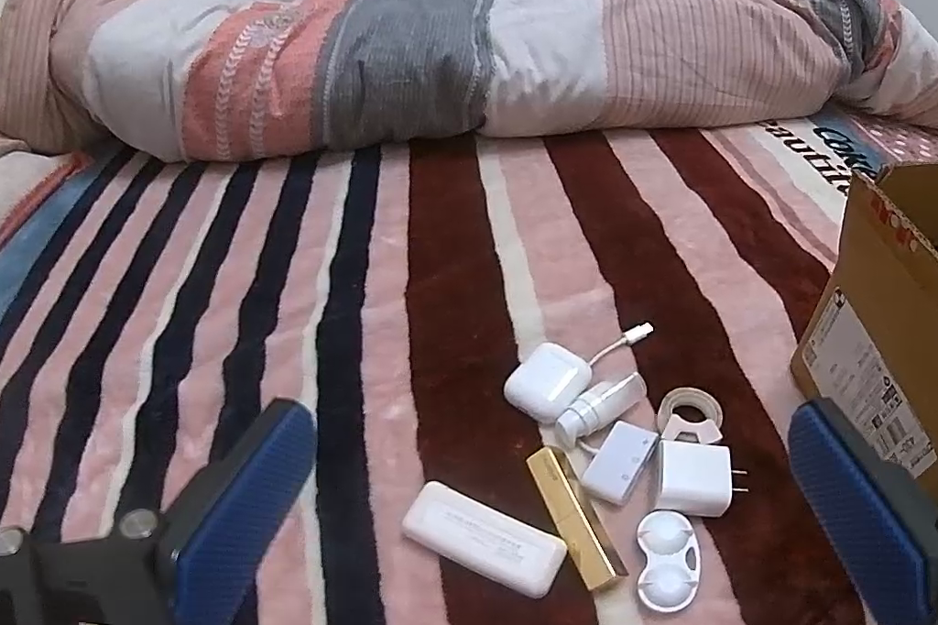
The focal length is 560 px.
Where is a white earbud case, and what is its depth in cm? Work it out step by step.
Position in the image: (545, 378)
Endpoints: (524, 360), (572, 403)
Size in pixels = sqrt((572 - 524)^2 + (403 - 360)^2) = 64 px
Physical size ≈ 4.2 cm
Distance = focal length * physical size / size in pixels = 560 * 4.2 / 64 = 36.8 cm
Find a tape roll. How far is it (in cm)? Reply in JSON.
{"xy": [692, 411], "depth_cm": 35.0}
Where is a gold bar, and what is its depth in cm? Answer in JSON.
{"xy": [574, 504], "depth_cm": 28.7}
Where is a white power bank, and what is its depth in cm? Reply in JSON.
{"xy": [484, 536], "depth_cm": 26.1}
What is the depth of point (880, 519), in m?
0.07
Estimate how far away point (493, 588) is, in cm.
25.0
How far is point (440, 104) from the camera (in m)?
0.58
